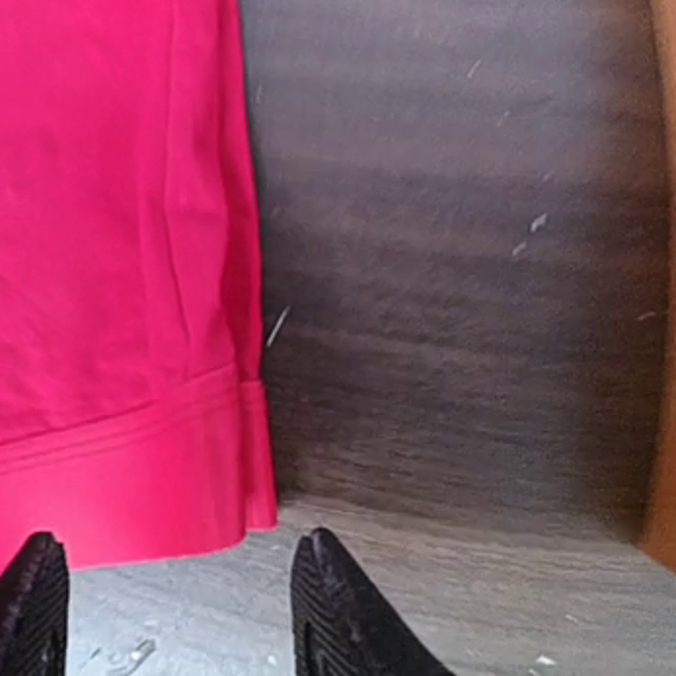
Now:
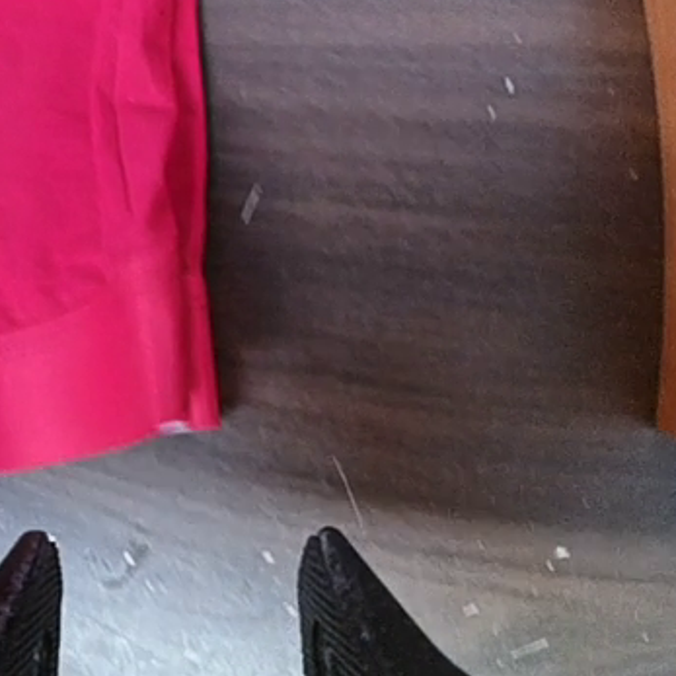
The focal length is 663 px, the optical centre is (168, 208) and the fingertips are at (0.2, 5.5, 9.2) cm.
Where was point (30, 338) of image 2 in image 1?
[66, 441]
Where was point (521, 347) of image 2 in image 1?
[525, 477]
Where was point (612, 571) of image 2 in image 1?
[590, 675]
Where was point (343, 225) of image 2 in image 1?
[366, 354]
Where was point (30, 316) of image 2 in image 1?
[67, 420]
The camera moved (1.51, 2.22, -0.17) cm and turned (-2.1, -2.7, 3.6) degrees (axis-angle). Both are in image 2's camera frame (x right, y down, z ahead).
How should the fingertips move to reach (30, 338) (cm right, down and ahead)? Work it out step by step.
Match in image 1: (66, 441)
Lens distortion: too large to triangulate
Depth by eye ≈ 15.6 cm
Right of the camera = (x − centre x) × depth / focal length = (30 − 168) × 15.6 / 663 = -3.2 cm
Down from the camera = (y − centre y) × depth / focal length = (338 − 208) × 15.6 / 663 = 3.1 cm
From the fingertips = (right, down, depth) − fingertips = (-3.2, 3.1, 15.6) − (0.2, 5.5, 9.2) = (-3.4, -2.4, 6.4) cm
If I closed now, would that point be between the fingertips? no
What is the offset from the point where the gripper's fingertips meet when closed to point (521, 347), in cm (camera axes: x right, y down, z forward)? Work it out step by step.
Match in image 1: (525, 477)
Lens distortion: too large to triangulate
Depth by eye ≈ 13.3 cm
Right of the camera ≈ 8.0 cm
Down from the camera ≈ 3.1 cm
From the fingertips = (right, down, depth) − fingertips = (8.0, 3.1, 13.3) − (0.2, 5.5, 9.2) = (7.8, -2.4, 4.1) cm
If I closed now, would that point be between the fingertips? no
